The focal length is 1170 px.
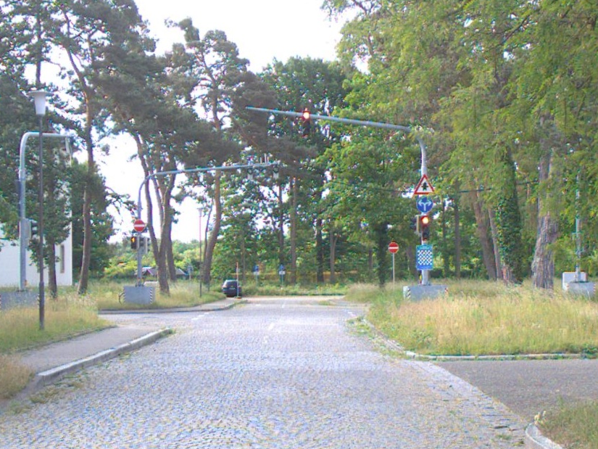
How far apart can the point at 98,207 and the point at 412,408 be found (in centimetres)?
4890

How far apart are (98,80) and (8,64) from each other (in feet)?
16.1

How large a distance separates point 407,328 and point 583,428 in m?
18.0

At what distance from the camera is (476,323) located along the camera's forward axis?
26.8m

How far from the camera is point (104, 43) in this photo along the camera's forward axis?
64414 millimetres

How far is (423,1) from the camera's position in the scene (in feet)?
39.0

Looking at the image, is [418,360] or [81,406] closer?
[81,406]

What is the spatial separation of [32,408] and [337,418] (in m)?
4.16

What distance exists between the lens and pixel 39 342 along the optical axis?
82.1 ft

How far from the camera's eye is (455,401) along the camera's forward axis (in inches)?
592

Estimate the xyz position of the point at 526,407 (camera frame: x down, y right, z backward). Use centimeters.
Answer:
(213, 279, -1420)

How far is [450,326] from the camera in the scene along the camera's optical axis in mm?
23883

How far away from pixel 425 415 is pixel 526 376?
5.05 metres

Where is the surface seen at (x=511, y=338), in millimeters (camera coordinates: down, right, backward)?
(2150, 4205, -23013)

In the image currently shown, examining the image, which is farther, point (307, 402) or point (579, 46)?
point (307, 402)

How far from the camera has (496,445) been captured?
1104cm

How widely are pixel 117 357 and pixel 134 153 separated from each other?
36342mm

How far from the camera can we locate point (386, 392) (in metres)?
15.7

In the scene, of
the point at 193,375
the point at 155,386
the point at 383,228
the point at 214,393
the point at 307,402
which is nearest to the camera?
the point at 307,402

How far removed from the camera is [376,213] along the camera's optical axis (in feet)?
229

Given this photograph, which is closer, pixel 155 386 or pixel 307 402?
pixel 307 402

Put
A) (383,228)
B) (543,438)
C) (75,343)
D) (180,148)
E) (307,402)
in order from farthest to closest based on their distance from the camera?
(383,228)
(180,148)
(75,343)
(307,402)
(543,438)

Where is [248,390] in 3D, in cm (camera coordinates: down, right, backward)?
(213, -69, -1569)
